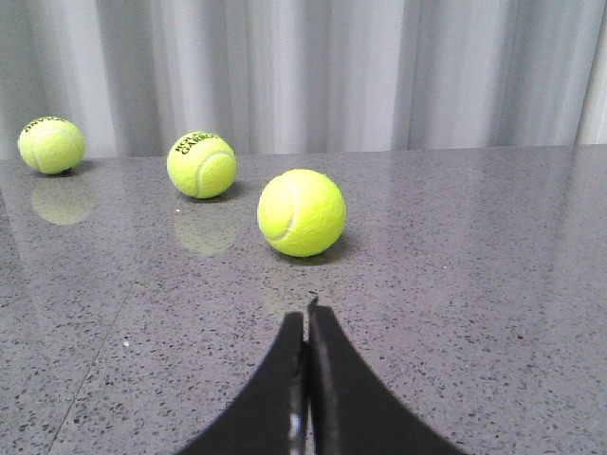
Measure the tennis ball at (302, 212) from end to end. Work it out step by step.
Physical span ≈ 6.5 cm
Edge pixels: (257, 212), (345, 212)
Apparent span = 345 - 257 = 88 px
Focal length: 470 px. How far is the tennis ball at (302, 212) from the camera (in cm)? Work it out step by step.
Distance from the camera = focal length * physical span / apparent span = 470 * 6.5 / 88 = 34.7 cm
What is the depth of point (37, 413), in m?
0.215
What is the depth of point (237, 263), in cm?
34.7
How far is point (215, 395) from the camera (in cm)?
22.5
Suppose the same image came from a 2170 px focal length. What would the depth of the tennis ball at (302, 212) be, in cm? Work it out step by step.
Distance from the camera = focal length * physical span / apparent span = 2170 * 6.5 / 88 = 160.3 cm
